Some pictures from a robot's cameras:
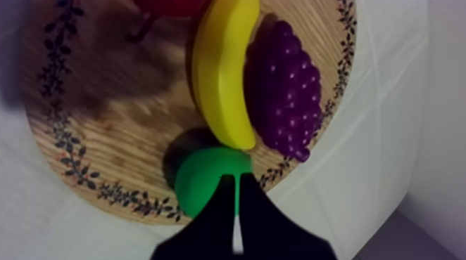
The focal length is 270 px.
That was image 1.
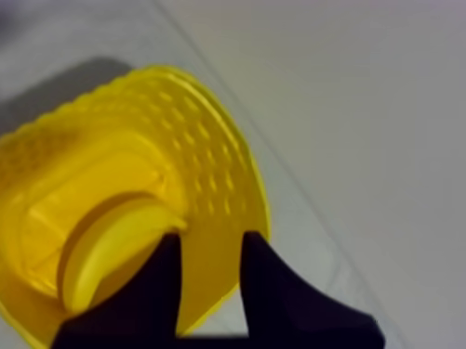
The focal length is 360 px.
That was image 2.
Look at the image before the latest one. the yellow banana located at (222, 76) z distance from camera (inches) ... 7.8
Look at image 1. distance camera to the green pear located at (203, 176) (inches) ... 8.7
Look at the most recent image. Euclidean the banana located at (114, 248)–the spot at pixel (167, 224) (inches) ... 2.4
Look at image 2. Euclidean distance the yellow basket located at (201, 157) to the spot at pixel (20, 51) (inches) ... 8.5
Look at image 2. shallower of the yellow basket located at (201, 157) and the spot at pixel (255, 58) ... yellow basket located at (201, 157)
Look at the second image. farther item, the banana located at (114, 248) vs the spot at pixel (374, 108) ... spot at pixel (374, 108)
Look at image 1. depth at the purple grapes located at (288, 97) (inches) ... 8.9
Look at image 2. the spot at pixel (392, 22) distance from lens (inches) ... 12.3
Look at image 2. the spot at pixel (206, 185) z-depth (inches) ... 13.9
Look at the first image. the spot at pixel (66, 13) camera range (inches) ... 5.6
